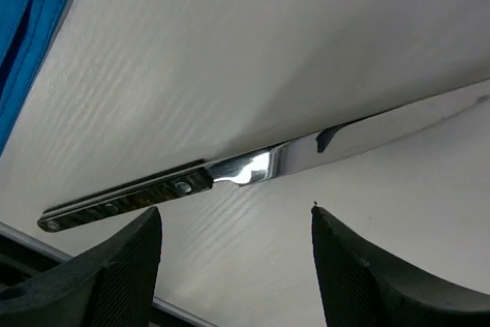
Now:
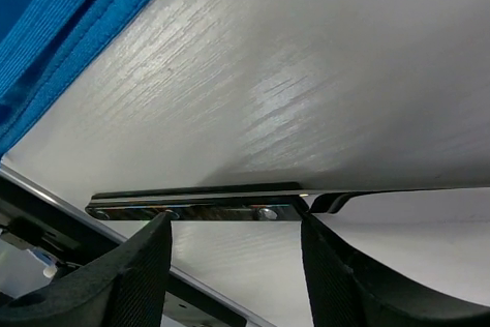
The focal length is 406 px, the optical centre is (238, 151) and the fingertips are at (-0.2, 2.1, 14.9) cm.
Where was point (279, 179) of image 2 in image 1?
[189, 159]
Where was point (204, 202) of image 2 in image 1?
[138, 191]
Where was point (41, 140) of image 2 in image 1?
[6, 176]
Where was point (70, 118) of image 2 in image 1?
[25, 148]
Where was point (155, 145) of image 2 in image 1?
[93, 158]
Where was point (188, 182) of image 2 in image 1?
[121, 180]
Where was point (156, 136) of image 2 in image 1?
[92, 148]
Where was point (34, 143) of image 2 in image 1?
[1, 181]
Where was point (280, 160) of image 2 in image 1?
[191, 141]
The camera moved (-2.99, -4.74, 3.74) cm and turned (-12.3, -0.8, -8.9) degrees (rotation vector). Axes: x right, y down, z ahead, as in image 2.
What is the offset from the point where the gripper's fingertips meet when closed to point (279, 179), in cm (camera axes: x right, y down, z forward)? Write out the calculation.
In image 1: (189, 159)
Lens distortion: small
With the camera's turn undone = (189, 159) rotated by (12.3, 0.8, 8.9) degrees = (200, 64)
Disparity in y = 64 - 179 = -115 px
Pixels from centre = 64 - 151 = -87 px
Depth = (focal length * move down - pixels from centre * move ahead) / disparity = (406 * (-4.74) - (-87) * 3.74) / (-115) = (-1924.44 - (-325.38)) / (-115) = -1599.06 / (-115) = 13.9 cm
Right of the camera = (x - centre x) * depth / focal length = (279 - 238) * 13.9 / 406 = 1.4 cm
Down from the camera = (y - centre y) * depth / focal length = (179 - 151) * 13.9 / 406 = 1.0 cm
From the fingertips = (right, down, depth) - fingertips = (1.4, 1.0, 13.9) - (-0.2, 2.1, 14.9) = (1.6, -1.1, -1.0) cm
Between the fingers? maybe
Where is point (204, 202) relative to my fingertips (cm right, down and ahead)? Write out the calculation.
In image 1: (138, 191)
Lens distortion: small
With the camera's turn undone = (138, 191) rotated by (12.3, 0.8, 8.9) degrees = (145, 88)
Disparity in y = 88 - 202 = -114 px
Pixels from centre = 88 - 151 = -63 px
Depth = (focal length * move down - pixels from centre * move ahead) / disparity = (406 * (-4.74) - (-63) * 3.74) / (-114) = (-1924.44 - (-235.62)) / (-114) = -1688.82 / (-114) = 14.8 cm
Right of the camera = (x - centre x) * depth / focal length = (204 - 238) * 14.8 / 406 = -1.2 cm
Down from the camera = (y - centre y) * depth / focal length = (202 - 151) * 14.8 / 406 = 1.9 cm
From the fingertips = (right, down, depth) - fingertips = (-1.2, 1.9, 14.8) - (-0.2, 2.1, 14.9) = (-1.0, -0.2, -0.1) cm
Between the fingers? yes
